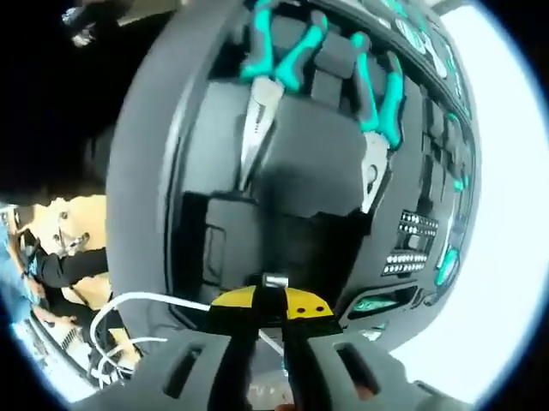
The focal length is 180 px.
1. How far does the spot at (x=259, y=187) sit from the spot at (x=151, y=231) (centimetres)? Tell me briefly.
Best guess: 9.6 cm.
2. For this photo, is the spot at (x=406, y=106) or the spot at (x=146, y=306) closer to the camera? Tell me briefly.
Closer: the spot at (x=406, y=106)
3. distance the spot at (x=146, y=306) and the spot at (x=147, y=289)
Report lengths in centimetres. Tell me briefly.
Approximately 2.7 cm.
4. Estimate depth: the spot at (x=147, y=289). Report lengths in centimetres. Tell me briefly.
About 12.2 cm from the camera.
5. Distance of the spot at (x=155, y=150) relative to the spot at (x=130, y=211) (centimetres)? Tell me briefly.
roughly 5.3 cm
